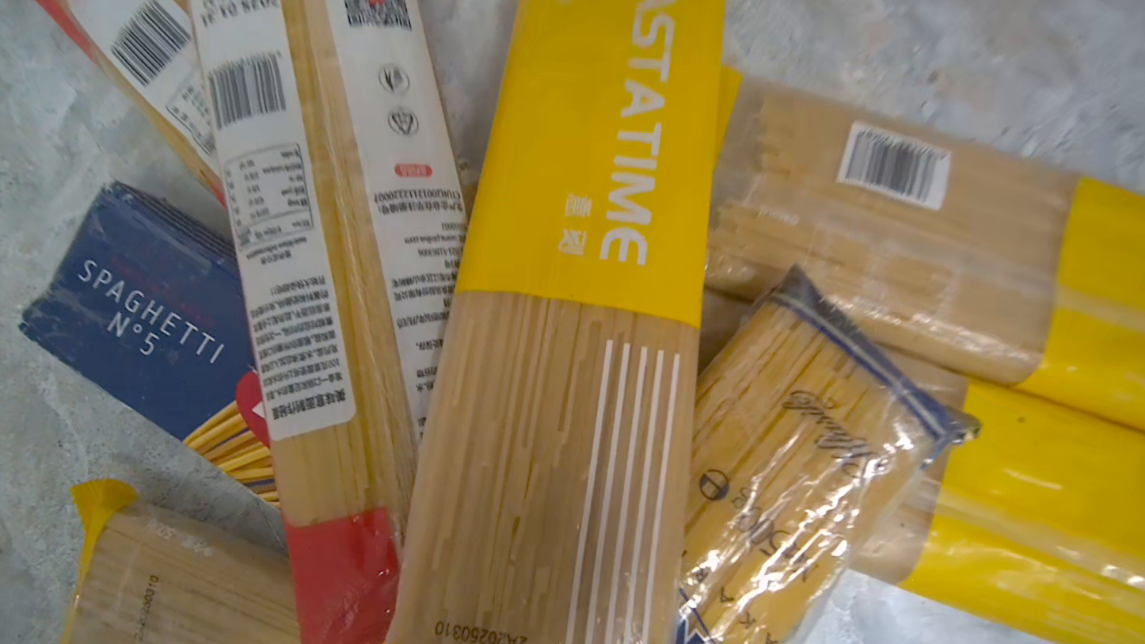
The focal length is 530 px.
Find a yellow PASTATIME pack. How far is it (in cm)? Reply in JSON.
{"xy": [587, 229], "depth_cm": 17.8}
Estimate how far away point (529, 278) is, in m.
0.174
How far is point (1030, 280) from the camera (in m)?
0.200
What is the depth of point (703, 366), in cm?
20.7
